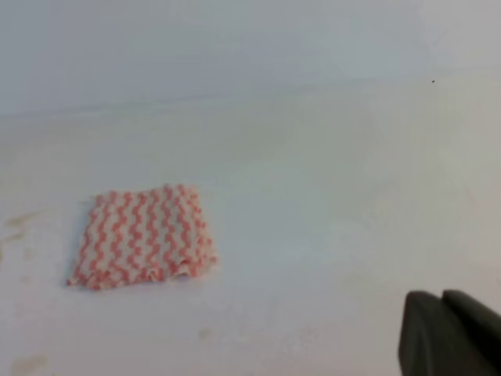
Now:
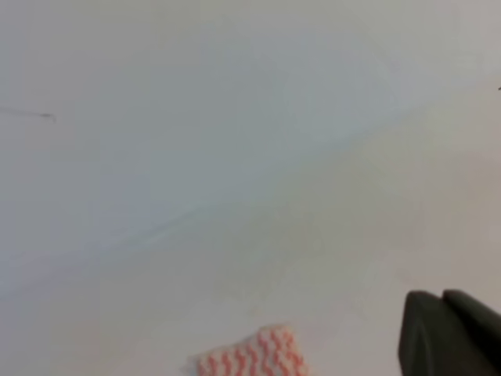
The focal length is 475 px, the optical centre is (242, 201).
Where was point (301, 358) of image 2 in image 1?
[200, 209]
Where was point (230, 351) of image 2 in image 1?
[134, 191]
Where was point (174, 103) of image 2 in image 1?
out of view
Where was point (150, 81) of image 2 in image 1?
out of view
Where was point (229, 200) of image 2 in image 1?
[177, 99]
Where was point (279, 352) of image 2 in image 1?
[181, 197]
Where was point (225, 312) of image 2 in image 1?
[140, 168]
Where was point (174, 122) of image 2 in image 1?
out of view
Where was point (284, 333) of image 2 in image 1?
[191, 189]
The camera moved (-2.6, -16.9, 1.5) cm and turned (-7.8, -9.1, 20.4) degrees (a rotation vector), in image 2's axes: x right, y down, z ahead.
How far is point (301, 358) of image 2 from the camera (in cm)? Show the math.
Same point in image 1: (200, 209)
Lens distortion: small
With the camera's turn undone = (200, 209) rotated by (7.8, 9.1, -20.4) degrees = (268, 146)
Shift in y = 146 − 358 = -212 px
Pixels from centre = 146 − 201 = -55 px
Depth = (focal length × move down − pixels from centre × move ahead) / shift = (475 × (-16.9) − (-55) × 1.5) / (-212) = (-8027.5 − (-82.5)) / (-212) = -7945 / (-212) = 37.5 cm
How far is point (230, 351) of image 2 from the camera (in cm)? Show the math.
Same point in image 1: (134, 191)
Lens distortion: small
With the camera's turn undone = (134, 191) rotated by (7.8, 9.1, -20.4) degrees = (201, 153)
Shift in y = 153 − 351 = -198 px
Pixels from centre = 153 − 201 = -48 px
Depth = (focal length × move down − pixels from centre × move ahead) / shift = (475 × (-16.9) − (-48) × 1.5) / (-198) = (-8027.5 − (-72)) / (-198) = -7955.5 / (-198) = 40.2 cm
